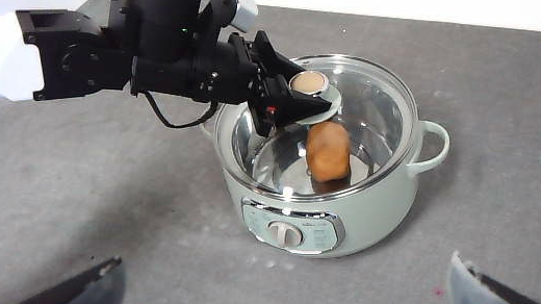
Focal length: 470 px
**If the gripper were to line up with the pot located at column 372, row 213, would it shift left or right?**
right

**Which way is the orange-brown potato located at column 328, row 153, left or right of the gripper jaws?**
right

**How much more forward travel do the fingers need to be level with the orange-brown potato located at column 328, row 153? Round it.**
42 centimeters

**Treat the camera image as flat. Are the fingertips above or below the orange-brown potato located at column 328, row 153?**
below

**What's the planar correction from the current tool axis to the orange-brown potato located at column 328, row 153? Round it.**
right 4 centimeters, down 10 centimeters

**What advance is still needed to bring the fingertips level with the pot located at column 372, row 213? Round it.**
35 centimeters

